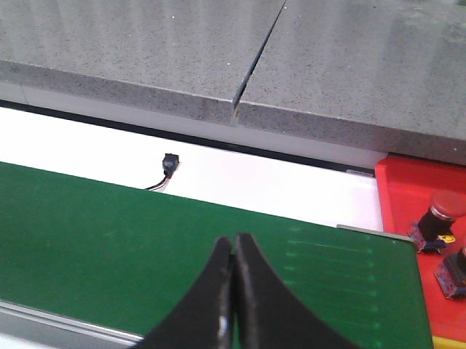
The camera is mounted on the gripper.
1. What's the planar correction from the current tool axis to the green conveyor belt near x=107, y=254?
11.7 centimetres left; 12.0 centimetres down.
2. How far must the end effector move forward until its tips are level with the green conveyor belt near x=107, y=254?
18.1 centimetres.
